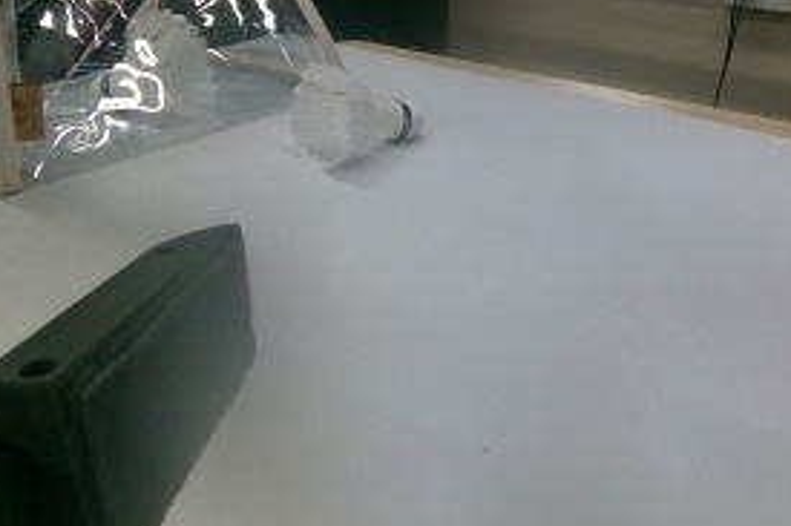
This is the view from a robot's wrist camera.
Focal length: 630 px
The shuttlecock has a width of fifty-eight millimetres.
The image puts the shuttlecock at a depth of three hundred fifty-three millimetres.
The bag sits three hundred forty-eight millimetres from the camera.
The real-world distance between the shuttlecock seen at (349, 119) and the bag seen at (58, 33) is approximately one hundred seventy millimetres.
